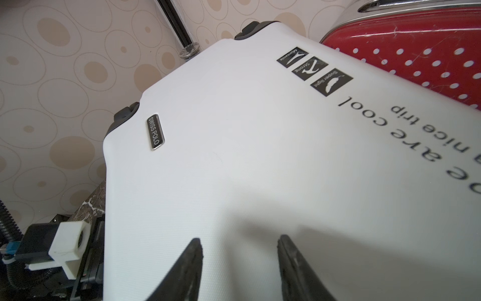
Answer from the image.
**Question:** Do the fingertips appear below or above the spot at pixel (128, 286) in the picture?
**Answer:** above

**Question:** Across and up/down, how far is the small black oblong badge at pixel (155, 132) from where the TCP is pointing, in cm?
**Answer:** left: 10.3 cm and up: 1.4 cm

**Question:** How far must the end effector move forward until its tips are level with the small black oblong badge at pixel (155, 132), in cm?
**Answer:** 12.8 cm

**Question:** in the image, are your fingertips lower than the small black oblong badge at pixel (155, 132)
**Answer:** yes

